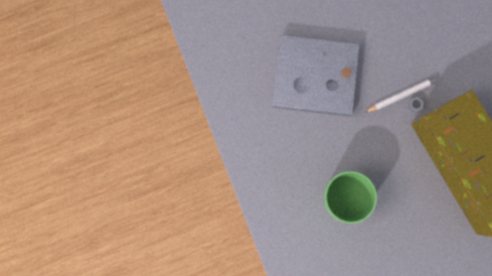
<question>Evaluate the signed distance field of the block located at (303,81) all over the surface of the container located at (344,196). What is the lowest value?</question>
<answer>8.5 cm</answer>
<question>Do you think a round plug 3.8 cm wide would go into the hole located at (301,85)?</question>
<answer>No</answer>
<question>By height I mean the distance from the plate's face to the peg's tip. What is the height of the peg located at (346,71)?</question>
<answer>1.1 cm</answer>
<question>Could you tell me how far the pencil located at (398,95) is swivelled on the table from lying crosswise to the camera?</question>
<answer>24°</answer>
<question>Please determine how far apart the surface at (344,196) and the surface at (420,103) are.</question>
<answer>17.4 cm</answer>
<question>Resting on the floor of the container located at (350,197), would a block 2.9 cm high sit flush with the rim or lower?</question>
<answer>Yes</answer>
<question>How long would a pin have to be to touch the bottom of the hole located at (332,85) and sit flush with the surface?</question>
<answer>1.5 cm</answer>
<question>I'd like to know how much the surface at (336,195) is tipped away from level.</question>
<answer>0°</answer>
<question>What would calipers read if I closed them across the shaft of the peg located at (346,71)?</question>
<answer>1.3 cm</answer>
